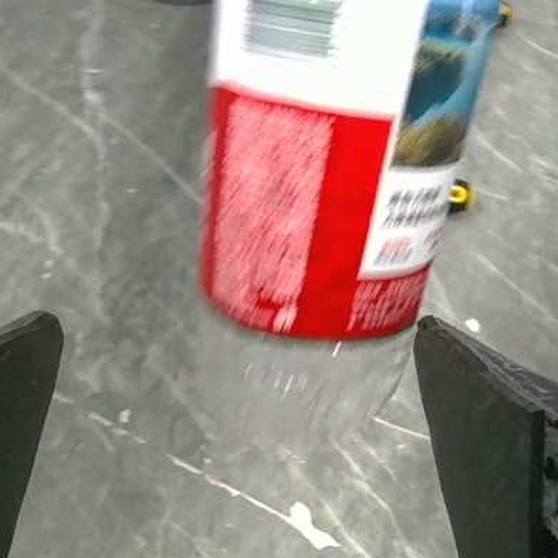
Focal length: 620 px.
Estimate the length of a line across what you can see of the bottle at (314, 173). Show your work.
Real span ~ 5.4 cm
Endpoints: (207, 165), (451, 184)
Span in pixels = sqrt((451 - 207)**2 + (184 - 165)**2) = 245 px
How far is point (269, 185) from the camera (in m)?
0.129
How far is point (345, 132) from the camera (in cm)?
12.2
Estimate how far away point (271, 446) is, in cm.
38.4
